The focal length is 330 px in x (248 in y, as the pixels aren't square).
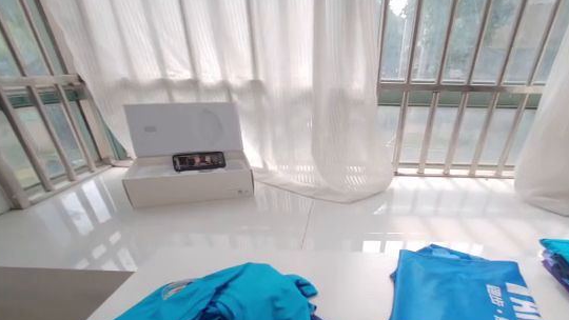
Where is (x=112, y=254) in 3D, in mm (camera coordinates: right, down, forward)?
(-748, 561, 1534)

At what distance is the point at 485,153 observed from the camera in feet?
3.712

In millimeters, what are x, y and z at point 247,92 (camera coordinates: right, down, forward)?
(-113, -294, 1181)

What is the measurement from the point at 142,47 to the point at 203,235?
101.8cm

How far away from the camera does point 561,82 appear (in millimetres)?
865

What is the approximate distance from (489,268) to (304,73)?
87.5 cm

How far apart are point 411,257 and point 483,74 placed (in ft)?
2.864

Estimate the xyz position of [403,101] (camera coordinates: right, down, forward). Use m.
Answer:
(0.407, -0.260, 1.091)

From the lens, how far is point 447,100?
3.513ft

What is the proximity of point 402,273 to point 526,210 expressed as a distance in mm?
673

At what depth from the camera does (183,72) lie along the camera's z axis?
119.3 cm

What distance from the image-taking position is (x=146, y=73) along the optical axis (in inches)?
47.50

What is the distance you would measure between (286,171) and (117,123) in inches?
25.59

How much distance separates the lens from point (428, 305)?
0.438 m

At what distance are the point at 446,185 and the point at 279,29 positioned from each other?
0.893 meters

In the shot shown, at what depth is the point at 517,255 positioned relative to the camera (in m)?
0.639

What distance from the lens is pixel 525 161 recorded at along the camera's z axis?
95.6 centimetres

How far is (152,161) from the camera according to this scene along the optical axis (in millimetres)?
1180
